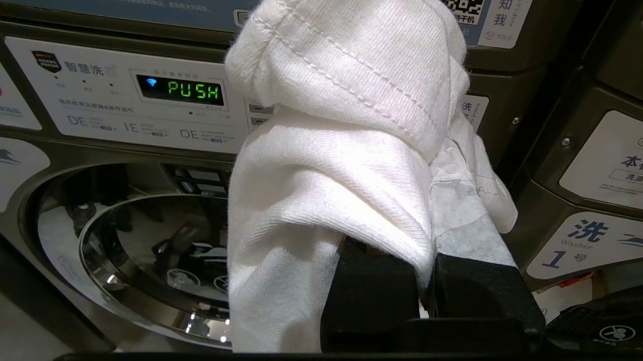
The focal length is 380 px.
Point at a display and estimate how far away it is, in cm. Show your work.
Pixel: (168, 89)
Edges: (139, 85), (223, 95)
Span in pixels = sqrt((223 - 139)^2 + (95 - 85)^2) = 85 px
True span ≈ 7.0 cm
Distance = focal length * true span / span in pixels = 380 * 7.0 / 85 = 31.3 cm
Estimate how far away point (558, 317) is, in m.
0.577
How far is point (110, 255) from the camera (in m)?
0.556
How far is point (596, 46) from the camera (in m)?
0.325
